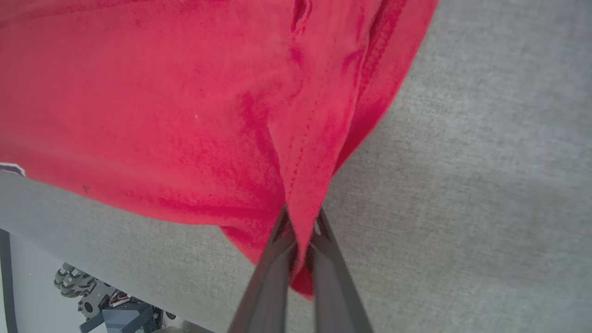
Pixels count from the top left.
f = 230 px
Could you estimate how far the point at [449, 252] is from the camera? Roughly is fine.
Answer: Approximately 10 centimetres.
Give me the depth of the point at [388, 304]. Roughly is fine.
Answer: Approximately 11 centimetres.
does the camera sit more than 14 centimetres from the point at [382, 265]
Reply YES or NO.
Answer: NO.
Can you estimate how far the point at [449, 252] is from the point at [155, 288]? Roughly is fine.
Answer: Approximately 18 centimetres.
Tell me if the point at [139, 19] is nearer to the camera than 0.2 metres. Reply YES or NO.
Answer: YES.
